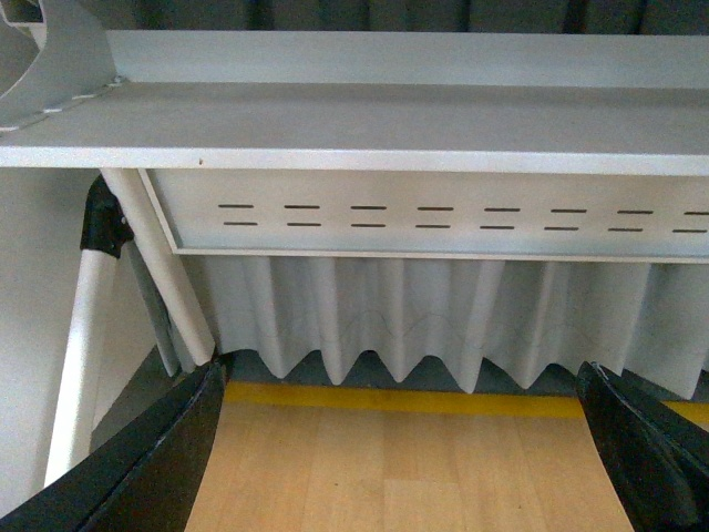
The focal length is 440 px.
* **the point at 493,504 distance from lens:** 0.65 metres
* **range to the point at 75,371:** 0.49 metres
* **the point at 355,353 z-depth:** 0.80 metres
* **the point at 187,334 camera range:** 0.67 metres
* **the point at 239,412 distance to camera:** 0.80 metres
